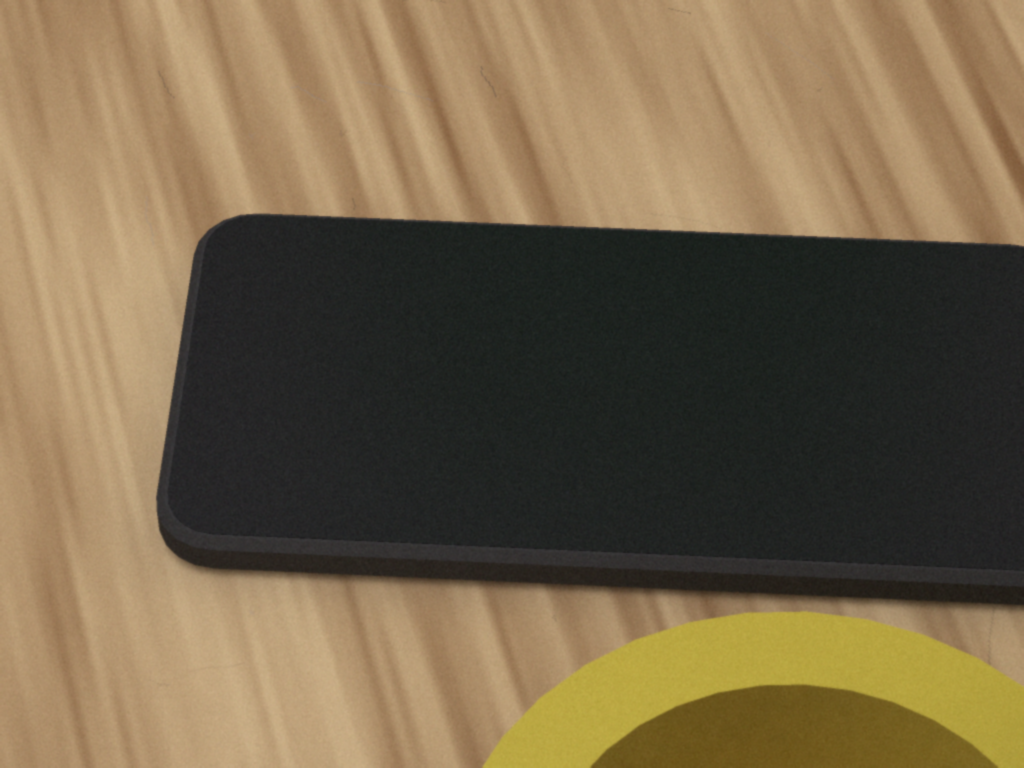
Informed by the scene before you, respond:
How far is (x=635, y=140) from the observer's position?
61.6 cm

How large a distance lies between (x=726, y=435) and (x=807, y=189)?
65 mm

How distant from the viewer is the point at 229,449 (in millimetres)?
561

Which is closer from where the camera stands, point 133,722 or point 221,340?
point 133,722

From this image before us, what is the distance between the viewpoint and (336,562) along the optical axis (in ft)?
1.808

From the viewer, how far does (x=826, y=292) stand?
58.2 cm

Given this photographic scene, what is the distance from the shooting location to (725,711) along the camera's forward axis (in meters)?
0.516

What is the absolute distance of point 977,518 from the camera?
0.552 m

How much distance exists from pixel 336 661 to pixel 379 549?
1.9 cm

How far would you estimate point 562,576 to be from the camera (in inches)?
21.67

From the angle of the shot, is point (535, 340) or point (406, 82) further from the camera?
point (406, 82)

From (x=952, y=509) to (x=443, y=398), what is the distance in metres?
0.085

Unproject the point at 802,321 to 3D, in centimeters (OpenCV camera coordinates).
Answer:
(4.9, -1.0, 57.8)

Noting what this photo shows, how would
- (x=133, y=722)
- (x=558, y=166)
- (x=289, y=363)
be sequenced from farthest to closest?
(x=558, y=166) > (x=289, y=363) > (x=133, y=722)

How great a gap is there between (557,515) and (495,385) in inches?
1.13

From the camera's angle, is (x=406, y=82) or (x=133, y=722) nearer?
(x=133, y=722)

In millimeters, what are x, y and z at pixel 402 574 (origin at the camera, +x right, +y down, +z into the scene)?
(-18, 31, 553)

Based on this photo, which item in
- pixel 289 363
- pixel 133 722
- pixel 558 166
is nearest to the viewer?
pixel 133 722

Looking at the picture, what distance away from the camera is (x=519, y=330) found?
0.577 m

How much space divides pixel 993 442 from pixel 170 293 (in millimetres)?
143

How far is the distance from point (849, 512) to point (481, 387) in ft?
0.212

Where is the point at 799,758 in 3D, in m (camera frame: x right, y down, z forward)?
(0.044, 0.057, 0.528)

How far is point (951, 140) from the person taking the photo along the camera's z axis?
2.021ft
